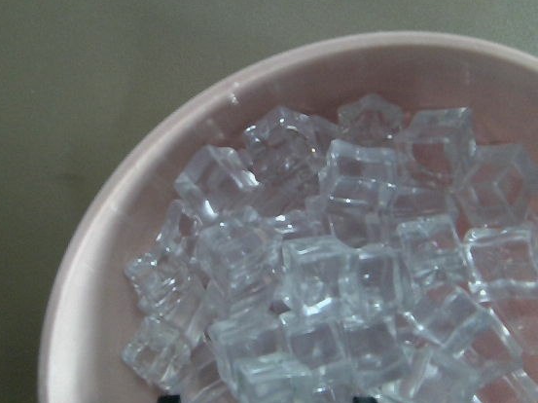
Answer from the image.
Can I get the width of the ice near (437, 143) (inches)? ~1.1 inches
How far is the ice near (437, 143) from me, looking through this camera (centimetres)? ~16.4 centimetres
